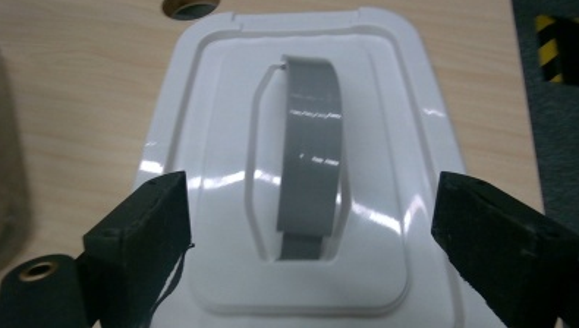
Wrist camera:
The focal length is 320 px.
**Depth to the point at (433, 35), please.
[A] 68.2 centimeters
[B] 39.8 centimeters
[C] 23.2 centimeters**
C

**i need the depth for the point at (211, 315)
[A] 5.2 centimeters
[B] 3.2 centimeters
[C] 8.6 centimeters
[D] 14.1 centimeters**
D

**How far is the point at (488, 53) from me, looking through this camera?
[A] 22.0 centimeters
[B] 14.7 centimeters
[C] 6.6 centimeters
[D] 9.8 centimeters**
A

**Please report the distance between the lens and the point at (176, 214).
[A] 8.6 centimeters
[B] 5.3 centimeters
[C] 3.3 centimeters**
A

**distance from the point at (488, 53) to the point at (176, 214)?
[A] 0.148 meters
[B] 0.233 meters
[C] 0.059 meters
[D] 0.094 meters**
B

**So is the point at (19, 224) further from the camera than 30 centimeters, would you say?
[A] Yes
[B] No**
B

